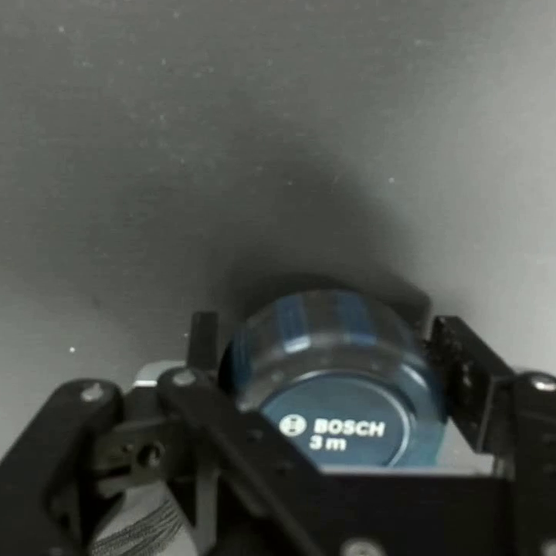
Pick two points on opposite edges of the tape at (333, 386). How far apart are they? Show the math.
Actual size ≈ 5.2 cm
Opposite edges: (228, 381), (434, 376)
Apparent size = √((434 − 228)² + (381 − 376)²) = 206 px
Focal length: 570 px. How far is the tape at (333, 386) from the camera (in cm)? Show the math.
Depth = focal length × actual size ÷ apparent size = 570 × 5.2 ÷ 206 = 14.4 cm
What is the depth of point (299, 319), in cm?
15.0
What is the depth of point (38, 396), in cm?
19.9
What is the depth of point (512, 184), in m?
0.164
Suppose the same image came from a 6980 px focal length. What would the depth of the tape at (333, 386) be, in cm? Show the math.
Depth = focal length × actual size ÷ apparent size = 6980 × 5.2 ÷ 206 = 176.2 cm
